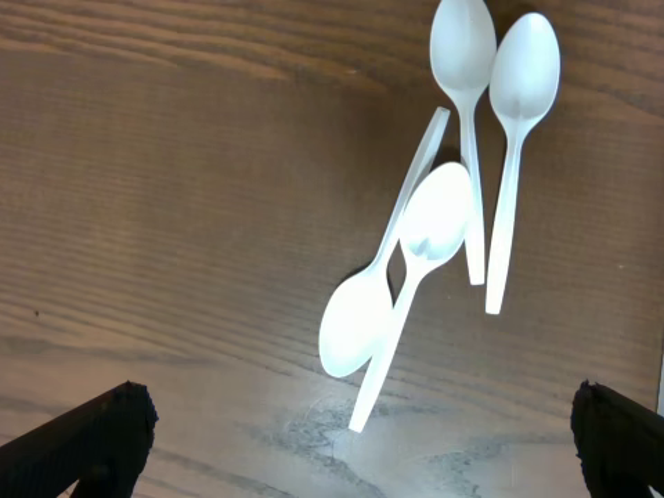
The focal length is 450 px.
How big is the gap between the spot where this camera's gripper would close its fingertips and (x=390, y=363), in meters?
0.177

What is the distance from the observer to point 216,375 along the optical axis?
285 millimetres

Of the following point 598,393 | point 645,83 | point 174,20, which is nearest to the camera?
point 598,393

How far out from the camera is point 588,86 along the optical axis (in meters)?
0.248

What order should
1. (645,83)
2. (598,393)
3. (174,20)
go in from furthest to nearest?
(174,20) → (645,83) → (598,393)

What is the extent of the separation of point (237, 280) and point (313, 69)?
0.137 meters

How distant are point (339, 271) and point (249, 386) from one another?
0.091 m

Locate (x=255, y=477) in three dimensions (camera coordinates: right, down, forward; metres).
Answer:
(-0.048, 0.142, 0.281)

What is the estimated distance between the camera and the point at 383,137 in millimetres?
267

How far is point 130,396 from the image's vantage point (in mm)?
91

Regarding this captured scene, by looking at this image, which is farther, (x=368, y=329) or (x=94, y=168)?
(x=94, y=168)

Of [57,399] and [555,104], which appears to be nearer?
[555,104]

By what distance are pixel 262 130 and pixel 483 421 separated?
0.719 feet

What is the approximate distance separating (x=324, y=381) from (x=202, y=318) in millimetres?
86

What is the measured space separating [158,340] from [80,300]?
5.9 centimetres

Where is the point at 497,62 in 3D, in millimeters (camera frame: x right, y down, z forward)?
(92, -103, 244)

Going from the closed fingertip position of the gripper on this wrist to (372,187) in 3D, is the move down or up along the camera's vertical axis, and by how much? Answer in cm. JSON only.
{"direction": "up", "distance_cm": 7.1}

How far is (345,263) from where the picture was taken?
27.1 cm

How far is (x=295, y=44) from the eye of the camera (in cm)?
27.6

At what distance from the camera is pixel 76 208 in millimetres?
301

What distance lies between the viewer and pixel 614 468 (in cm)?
7.6

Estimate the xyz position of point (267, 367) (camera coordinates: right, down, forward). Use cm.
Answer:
(-3.9, 7.3, 27.9)

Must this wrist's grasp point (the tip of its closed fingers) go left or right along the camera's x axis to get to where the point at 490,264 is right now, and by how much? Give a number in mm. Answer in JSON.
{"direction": "right", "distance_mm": 88}

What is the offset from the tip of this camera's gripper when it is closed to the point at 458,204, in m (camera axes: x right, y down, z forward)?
(0.067, -0.059, 0.154)

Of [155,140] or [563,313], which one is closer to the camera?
[563,313]

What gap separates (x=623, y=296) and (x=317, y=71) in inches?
8.76

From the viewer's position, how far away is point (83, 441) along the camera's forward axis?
78mm
